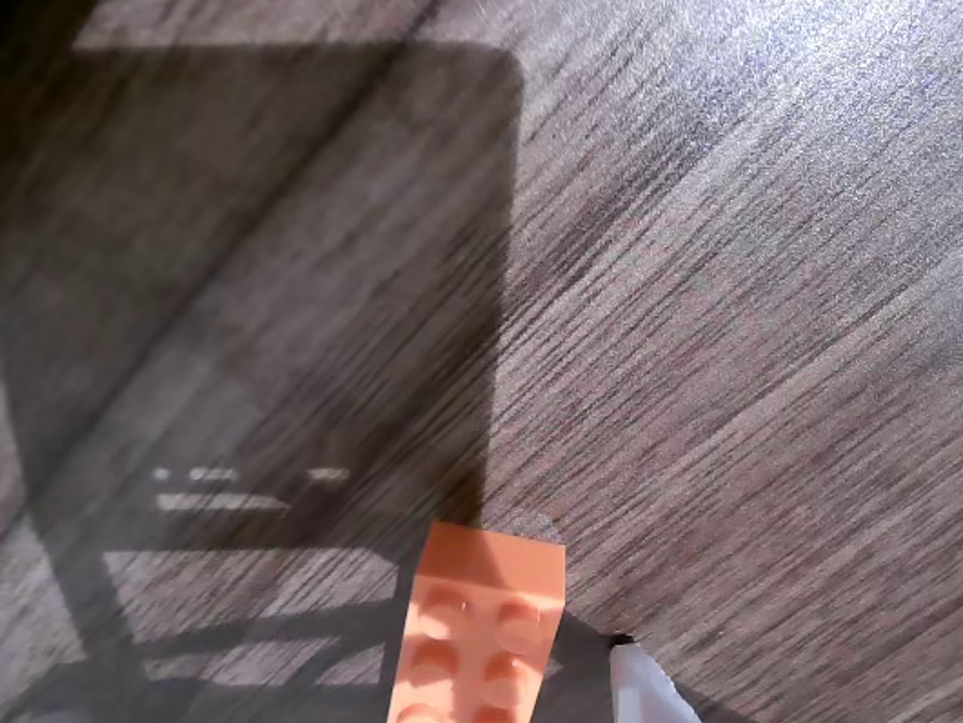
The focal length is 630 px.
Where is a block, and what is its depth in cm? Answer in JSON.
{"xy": [486, 602], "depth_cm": 8.5}
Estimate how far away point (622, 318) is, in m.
0.084
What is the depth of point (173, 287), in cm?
8.5
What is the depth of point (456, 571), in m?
0.086
